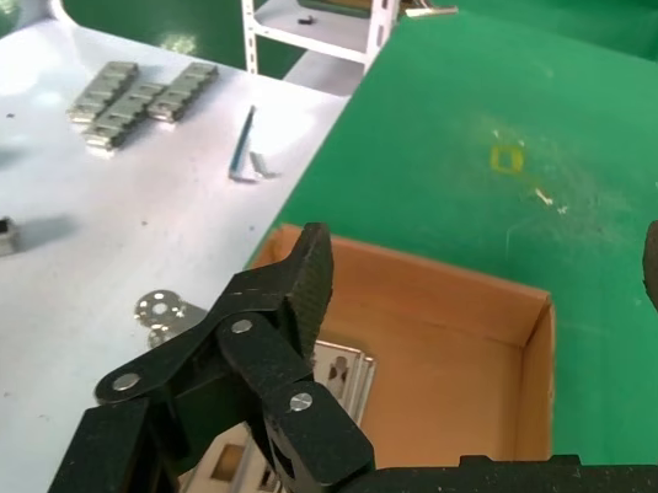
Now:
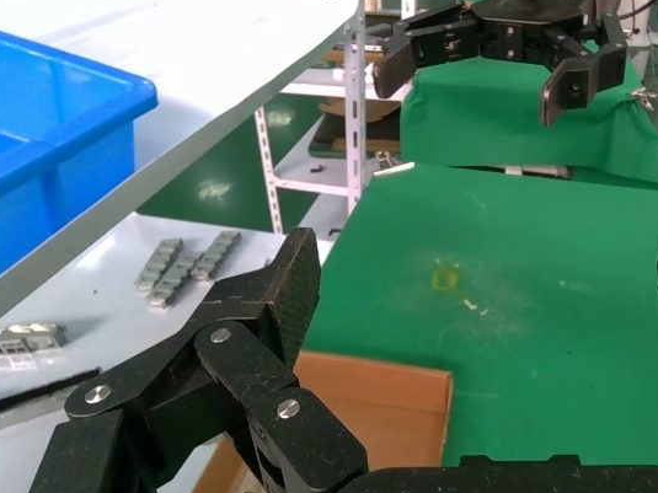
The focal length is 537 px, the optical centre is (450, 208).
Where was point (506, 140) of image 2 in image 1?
[545, 11]
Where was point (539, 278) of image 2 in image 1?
[629, 175]
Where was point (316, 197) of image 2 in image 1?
[303, 53]
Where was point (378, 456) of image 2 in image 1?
[430, 402]
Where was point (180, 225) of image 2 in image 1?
[134, 47]
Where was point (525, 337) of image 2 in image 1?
[620, 251]
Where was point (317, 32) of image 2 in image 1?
out of view
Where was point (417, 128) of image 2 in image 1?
out of view
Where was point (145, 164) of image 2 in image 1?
out of view
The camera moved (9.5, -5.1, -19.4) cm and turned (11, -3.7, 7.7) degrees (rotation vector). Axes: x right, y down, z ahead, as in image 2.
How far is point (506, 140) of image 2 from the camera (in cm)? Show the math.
Match in image 1: (545, 11)
Lens distortion: small
With the camera's turn undone = (545, 11) rotated by (-11, 3.7, -7.7) degrees = (556, 107)
Parallax in x = 556 − 506 = 50 px
Pixels from centre = 556 − 450 = 106 px
Depth = (focal length × move right − pixels from centre × move ahead) ÷ parallax = (537 × 9.5 − 106 × (-19.4)) ÷ 50 = (5101.5 − (-2056.4)) ÷ 50 = 7157.9 ÷ 50 = 143.2 cm
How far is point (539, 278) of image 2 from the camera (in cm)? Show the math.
Match in image 1: (629, 175)
Lens distortion: small
With the camera's turn undone = (629, 175) rotated by (-11, 3.7, -7.7) degrees = (670, 252)
Parallax in x = 670 − 539 = 131 px
Pixels from centre = 670 − 450 = 220 px
Depth = (focal length × move right − pixels from centre × move ahead) ÷ parallax = (537 × 9.5 − 220 × (-19.4)) ÷ 131 = (5101.5 − (-4268)) ÷ 131 = 9369.5 ÷ 131 = 71.5 cm
